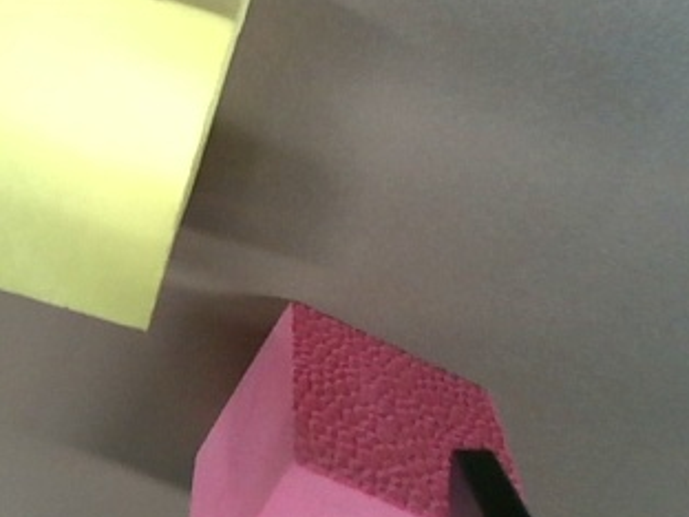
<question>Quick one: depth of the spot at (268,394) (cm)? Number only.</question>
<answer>21</answer>
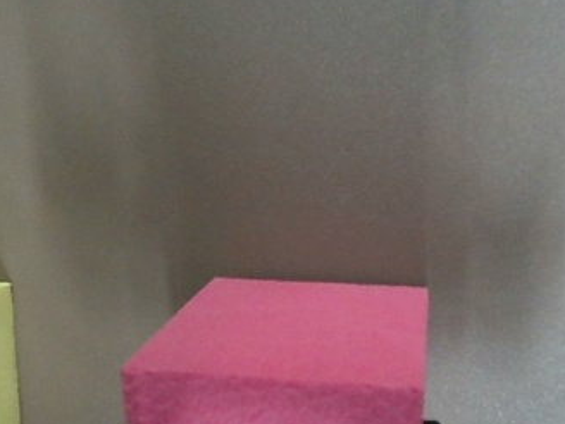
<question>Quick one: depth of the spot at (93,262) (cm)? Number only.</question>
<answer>20</answer>
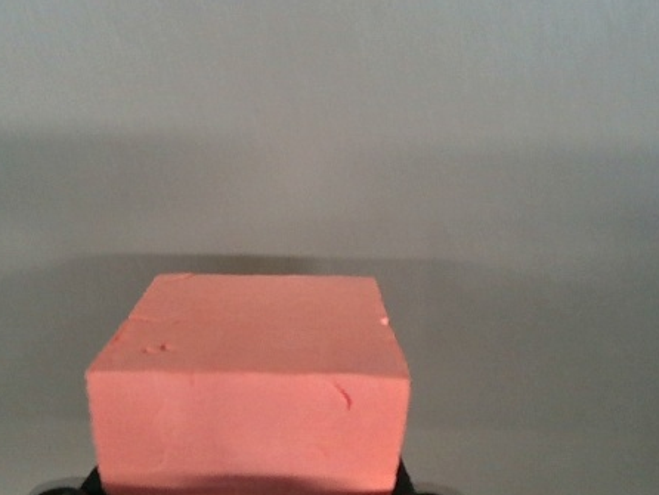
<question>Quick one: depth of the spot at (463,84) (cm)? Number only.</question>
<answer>19</answer>
